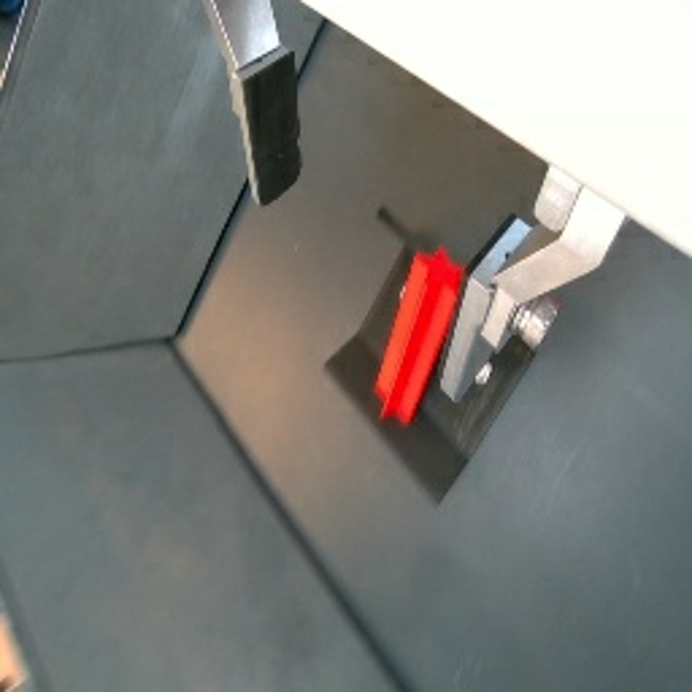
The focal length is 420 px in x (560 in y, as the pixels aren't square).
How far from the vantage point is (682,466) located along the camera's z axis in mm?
268

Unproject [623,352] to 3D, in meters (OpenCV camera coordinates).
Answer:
(0.194, 0.004, 0.284)

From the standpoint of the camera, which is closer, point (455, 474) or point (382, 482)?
point (455, 474)

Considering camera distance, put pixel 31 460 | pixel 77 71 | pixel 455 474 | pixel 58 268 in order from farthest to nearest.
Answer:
1. pixel 58 268
2. pixel 31 460
3. pixel 77 71
4. pixel 455 474

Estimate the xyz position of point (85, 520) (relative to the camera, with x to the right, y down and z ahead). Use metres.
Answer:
(-0.228, 0.118, 0.377)

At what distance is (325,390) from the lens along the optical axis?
384mm

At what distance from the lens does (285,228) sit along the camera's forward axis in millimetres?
408

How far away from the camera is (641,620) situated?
0.276m

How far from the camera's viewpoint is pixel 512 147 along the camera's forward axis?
1.046 ft

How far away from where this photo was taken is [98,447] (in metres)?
0.409

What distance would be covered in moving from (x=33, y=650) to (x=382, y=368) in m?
0.321

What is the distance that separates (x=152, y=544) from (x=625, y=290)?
404 mm

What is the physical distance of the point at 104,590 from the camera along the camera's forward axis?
1.156 ft

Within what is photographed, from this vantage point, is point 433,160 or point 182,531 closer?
point 433,160

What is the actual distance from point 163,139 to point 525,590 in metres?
0.425

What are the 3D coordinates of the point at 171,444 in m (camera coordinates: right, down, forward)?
(-0.165, 0.074, 0.417)

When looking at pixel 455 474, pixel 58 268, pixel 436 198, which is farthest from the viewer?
pixel 58 268

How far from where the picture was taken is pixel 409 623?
0.345m

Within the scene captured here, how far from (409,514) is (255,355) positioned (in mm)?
187

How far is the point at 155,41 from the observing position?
37.2cm

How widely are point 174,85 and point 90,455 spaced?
275mm

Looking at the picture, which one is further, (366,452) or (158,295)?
(158,295)

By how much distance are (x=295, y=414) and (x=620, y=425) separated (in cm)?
25.8
